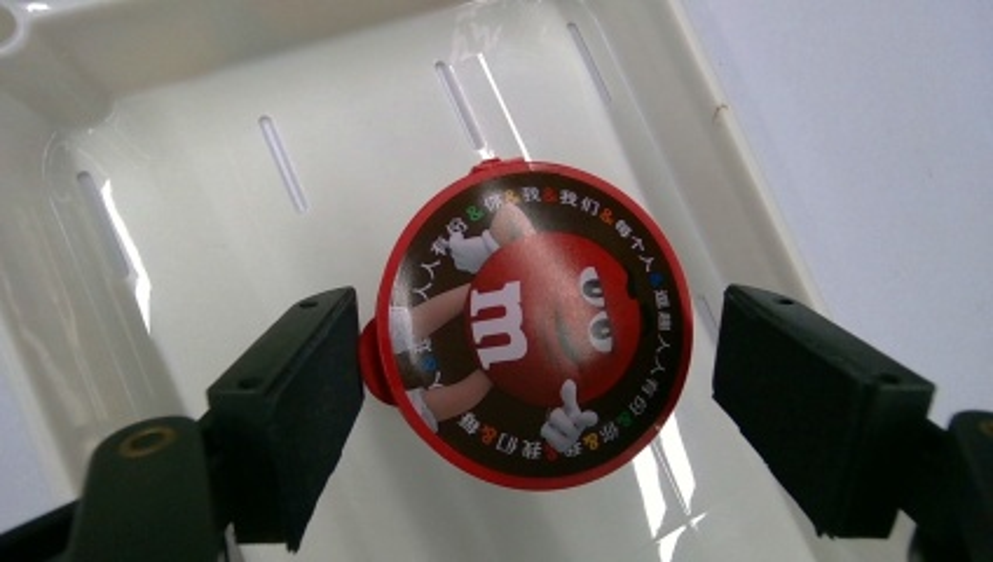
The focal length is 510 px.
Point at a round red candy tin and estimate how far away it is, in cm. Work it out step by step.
Location: (528, 333)
Endpoints: (429, 440), (640, 212)
Size in pixels = √((640 − 429)² + (440 − 212)²) = 311 px
Real size ≈ 6.0 cm
Distance = focal length × real size ÷ size in pixels = 510 × 6.0 ÷ 311 = 9.8 cm
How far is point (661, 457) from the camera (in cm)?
18.2
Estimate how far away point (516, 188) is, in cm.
8.5
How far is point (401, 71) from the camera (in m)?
0.18
